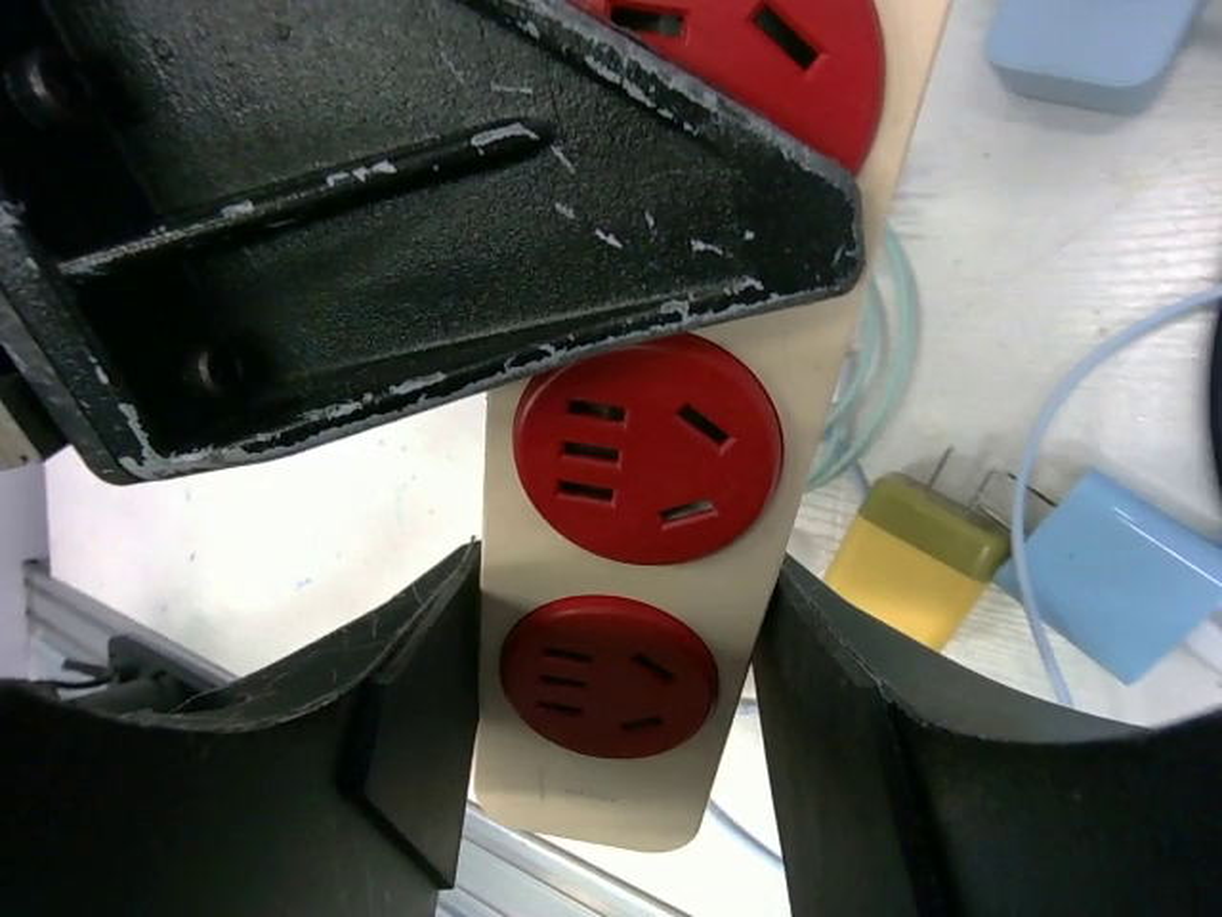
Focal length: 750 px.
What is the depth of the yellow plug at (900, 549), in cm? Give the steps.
Physical size ≈ 3.9 cm
Opposite edges: (853, 523), (980, 593)
Size in the image = √((980 − 853)² + (593 − 523)²) = 145 px
Depth = focal length × physical size ÷ size in the image = 750 × 3.9 ÷ 145 = 20.2 cm
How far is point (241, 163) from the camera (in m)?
0.07
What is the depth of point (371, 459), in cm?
39.9
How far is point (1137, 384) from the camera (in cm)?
20.5
